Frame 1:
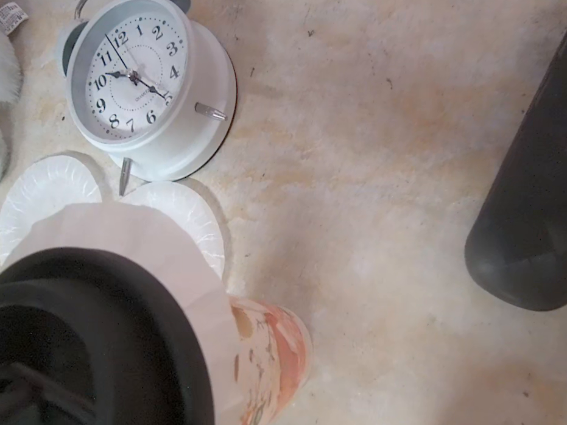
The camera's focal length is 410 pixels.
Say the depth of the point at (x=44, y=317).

about 103 mm

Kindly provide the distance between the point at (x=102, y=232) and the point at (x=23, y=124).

about 335 mm

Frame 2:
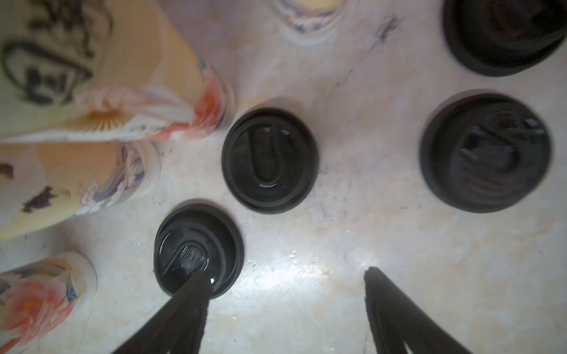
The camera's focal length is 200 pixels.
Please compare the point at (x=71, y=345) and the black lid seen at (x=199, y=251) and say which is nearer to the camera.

the black lid seen at (x=199, y=251)

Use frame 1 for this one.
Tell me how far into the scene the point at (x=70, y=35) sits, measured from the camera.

about 301 mm

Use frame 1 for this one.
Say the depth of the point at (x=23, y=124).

about 378 mm

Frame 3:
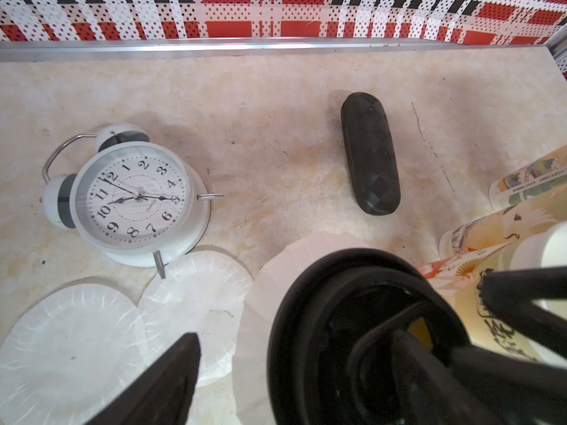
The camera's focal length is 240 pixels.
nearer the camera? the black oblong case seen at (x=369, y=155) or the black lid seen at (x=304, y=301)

the black lid

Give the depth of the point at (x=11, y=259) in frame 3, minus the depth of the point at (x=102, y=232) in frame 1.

133 mm

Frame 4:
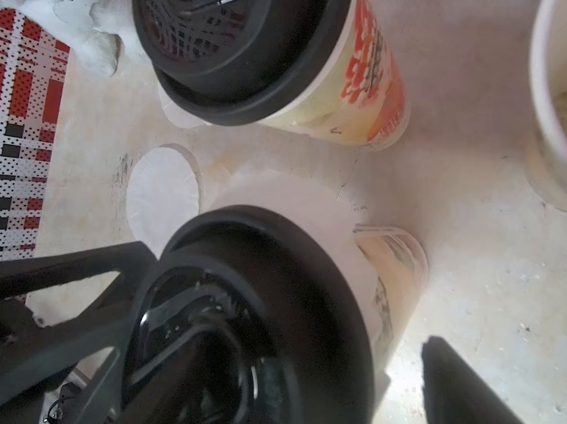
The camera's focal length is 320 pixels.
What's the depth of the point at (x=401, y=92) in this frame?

about 197 mm

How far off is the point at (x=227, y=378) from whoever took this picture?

about 94 mm

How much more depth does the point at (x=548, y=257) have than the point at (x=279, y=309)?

about 111 mm

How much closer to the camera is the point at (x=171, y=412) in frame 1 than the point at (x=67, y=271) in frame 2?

102 mm

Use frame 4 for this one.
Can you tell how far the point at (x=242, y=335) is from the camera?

about 92 mm

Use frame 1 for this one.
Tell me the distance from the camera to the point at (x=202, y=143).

about 297 mm

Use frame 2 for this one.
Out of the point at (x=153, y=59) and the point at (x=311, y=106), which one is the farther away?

the point at (x=311, y=106)

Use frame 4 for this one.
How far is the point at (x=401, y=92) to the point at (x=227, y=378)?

about 178 mm

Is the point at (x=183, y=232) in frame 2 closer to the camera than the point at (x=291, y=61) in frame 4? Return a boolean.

false

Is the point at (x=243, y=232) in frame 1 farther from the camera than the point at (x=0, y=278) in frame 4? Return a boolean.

true

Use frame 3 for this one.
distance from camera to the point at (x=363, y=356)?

about 87 mm

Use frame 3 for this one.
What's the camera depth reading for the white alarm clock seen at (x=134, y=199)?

about 233 mm

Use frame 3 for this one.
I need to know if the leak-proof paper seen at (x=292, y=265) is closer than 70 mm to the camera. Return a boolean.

false

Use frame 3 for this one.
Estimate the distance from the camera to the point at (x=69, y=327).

about 235 mm

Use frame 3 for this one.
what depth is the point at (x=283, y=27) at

about 390 mm

